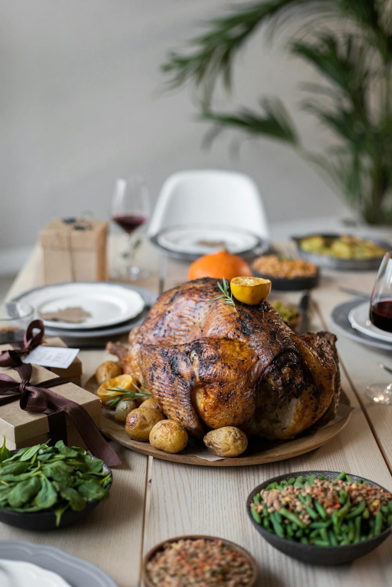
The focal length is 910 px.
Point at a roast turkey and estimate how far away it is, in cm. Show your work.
Pixel: (231, 366)
Endpoints: (109, 343), (338, 397)
Size in pixels = √((338 − 109)² + (397 − 343)²) = 235 px
Real size ≈ 34.3 cm
Distance from the camera = focal length × real size ÷ size in pixels = 910 × 34.3 ÷ 235 = 132.8 cm
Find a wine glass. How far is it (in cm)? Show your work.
Pixel: (130, 220)
Endpoints: (130, 177), (131, 280)
Size in pixels = √((131 − 130)² + (280 − 177)²) = 103 px
Real size ≈ 23.2 cm
Distance from the camera = focal length × real size ÷ size in pixels = 910 × 23.2 ÷ 103 = 205.0 cm
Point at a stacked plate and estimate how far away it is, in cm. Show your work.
Pixel: (94, 306)
Endpoints: (15, 299), (149, 308)
Size in pixels = √((149 − 15)² + (308 − 299)²) = 134 px
Real size ≈ 26.4 cm
Distance from the camera = focal length × real size ÷ size in pixels = 910 × 26.4 ÷ 134 = 179.3 cm
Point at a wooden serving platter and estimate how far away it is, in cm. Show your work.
Pixel: (244, 460)
Endpoints: (101, 431), (334, 436)
Size in pixels = √((334 − 101)² + (436 − 431)²) = 233 px
Real size ≈ 33.8 cm
Distance from the camera = focal length × real size ÷ size in pixels = 910 × 33.8 ÷ 233 = 132.0 cm
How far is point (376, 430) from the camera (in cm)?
141.2
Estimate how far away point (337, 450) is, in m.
1.351
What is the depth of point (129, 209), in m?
2.028
